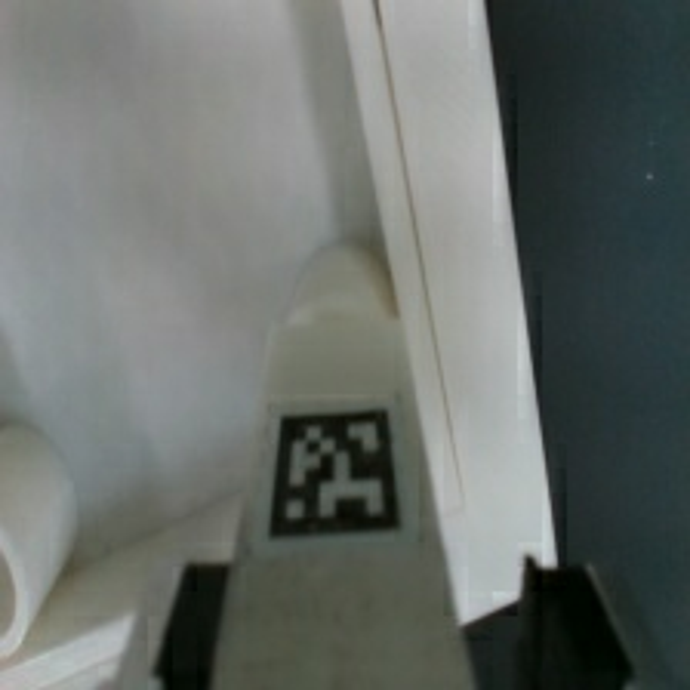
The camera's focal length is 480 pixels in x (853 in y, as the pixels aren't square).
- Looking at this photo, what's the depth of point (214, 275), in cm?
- Roughly 15.5cm.
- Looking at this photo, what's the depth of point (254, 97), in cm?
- Roughly 13.9cm.
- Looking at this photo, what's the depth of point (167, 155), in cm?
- Roughly 14.6cm.
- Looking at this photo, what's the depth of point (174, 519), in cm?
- Roughly 17.4cm.
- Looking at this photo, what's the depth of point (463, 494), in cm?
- Roughly 13.2cm.
